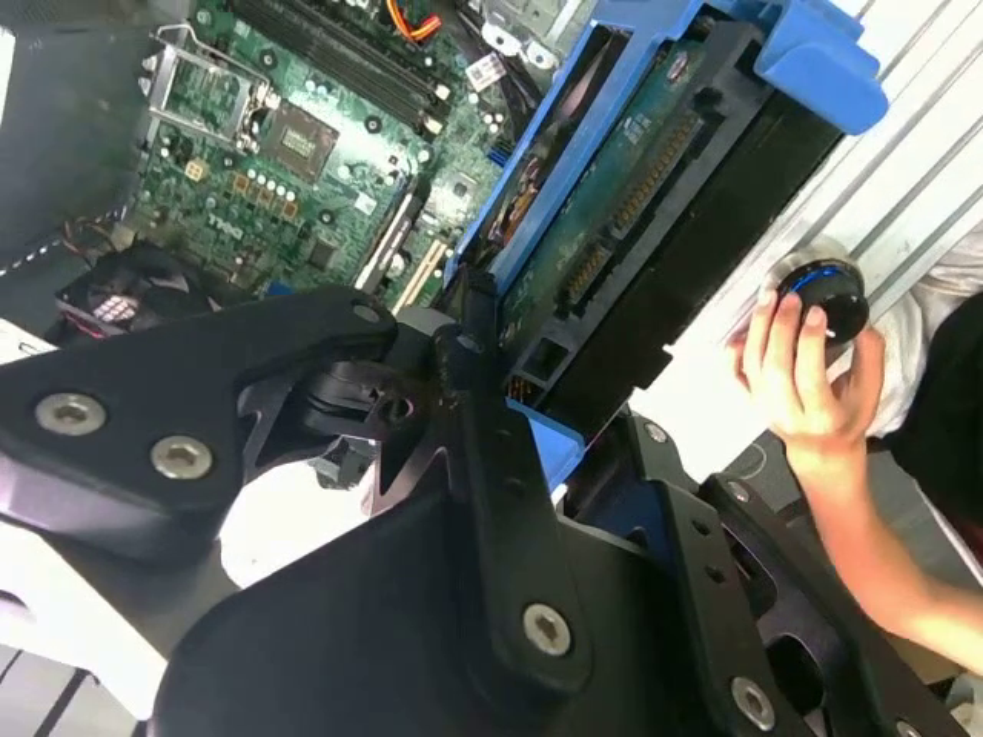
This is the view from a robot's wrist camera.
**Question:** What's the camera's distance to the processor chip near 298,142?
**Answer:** Maybe 40.8 centimetres.

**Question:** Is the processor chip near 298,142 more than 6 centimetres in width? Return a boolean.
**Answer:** false

